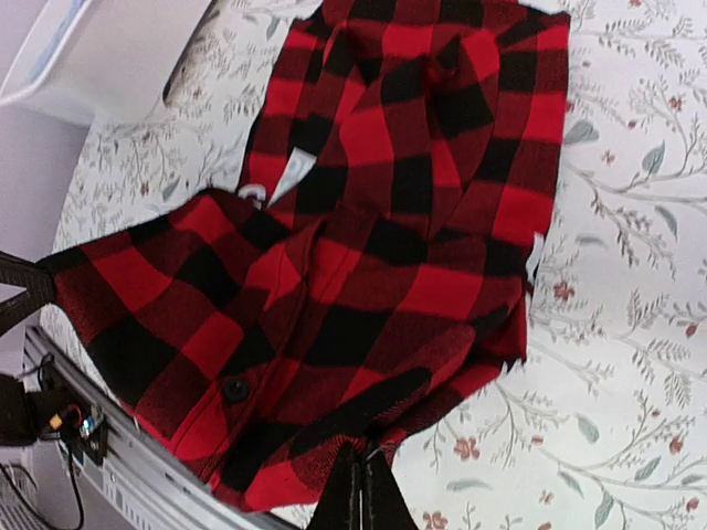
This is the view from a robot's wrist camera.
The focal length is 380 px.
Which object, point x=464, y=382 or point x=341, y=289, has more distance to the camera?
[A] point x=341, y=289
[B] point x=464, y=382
[A] point x=341, y=289
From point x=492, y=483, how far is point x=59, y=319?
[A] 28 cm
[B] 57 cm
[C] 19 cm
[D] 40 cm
[B] 57 cm
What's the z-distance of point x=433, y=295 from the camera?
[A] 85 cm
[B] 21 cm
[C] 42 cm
[B] 21 cm
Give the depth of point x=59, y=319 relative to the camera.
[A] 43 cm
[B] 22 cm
[A] 43 cm
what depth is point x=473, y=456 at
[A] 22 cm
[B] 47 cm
[A] 22 cm
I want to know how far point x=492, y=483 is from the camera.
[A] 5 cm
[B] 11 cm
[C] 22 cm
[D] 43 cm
[C] 22 cm
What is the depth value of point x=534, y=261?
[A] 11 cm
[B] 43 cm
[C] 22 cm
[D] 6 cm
[C] 22 cm
